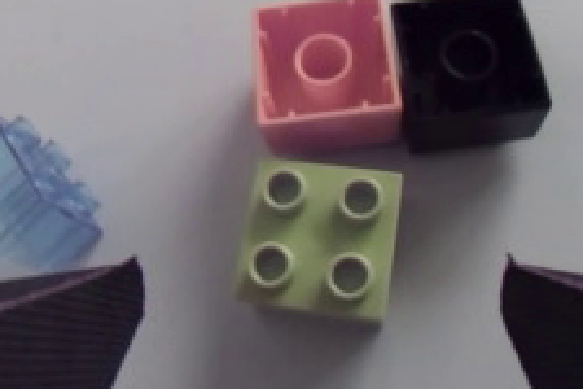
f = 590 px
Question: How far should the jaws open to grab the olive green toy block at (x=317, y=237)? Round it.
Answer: ~0.03 m

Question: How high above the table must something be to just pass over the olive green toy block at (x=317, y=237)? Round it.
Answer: ~0.02 m

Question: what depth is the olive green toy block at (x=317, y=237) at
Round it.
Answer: ~0.12 m

